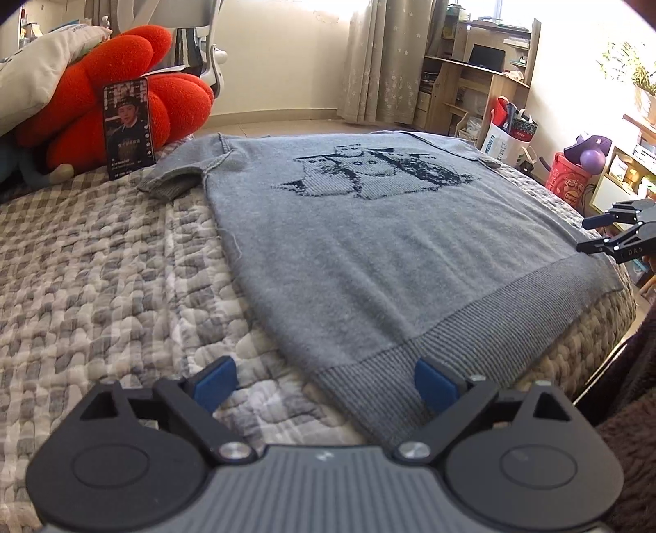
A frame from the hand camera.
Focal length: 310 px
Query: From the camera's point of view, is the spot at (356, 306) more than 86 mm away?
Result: Yes.
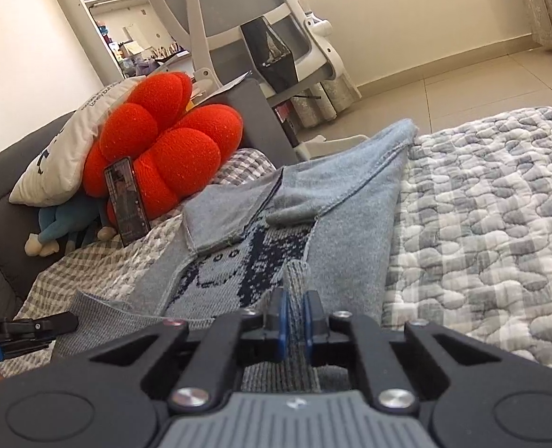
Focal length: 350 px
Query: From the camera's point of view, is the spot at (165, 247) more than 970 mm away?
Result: No.
